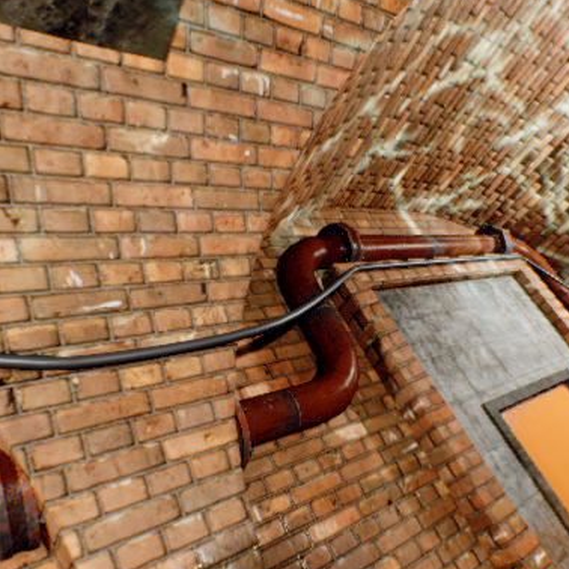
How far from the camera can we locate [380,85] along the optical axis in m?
2.94

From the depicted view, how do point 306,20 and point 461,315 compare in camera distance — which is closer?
point 306,20

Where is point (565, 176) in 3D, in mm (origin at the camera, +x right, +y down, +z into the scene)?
(2559, -954, 4390)

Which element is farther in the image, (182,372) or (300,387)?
(300,387)

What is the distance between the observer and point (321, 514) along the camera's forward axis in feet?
6.78

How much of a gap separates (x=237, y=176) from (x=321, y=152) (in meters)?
1.04

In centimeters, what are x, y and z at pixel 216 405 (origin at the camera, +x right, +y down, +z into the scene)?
(-26, 47, 182)

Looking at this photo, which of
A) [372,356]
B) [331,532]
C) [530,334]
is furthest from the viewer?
[530,334]

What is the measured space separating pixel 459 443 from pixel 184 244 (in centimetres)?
179

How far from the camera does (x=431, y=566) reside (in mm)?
2112

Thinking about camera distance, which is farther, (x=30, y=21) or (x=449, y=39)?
(x=449, y=39)

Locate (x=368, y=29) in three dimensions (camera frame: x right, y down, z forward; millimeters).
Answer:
(398, -1167, 2390)

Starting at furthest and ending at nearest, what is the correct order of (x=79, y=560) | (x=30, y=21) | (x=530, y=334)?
(x=530, y=334)
(x=30, y=21)
(x=79, y=560)

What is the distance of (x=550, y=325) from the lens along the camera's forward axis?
4.07 meters

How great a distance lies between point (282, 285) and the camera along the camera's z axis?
290 cm

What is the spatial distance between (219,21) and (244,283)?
984 mm

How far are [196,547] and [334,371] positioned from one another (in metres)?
1.16

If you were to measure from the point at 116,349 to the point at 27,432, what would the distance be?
0.37 metres

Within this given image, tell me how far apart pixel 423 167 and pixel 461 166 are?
0.42 metres

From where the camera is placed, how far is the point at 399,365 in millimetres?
2730

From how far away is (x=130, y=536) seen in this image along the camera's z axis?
1.46 m

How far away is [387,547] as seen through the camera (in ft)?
6.85

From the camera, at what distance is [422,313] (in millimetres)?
3325
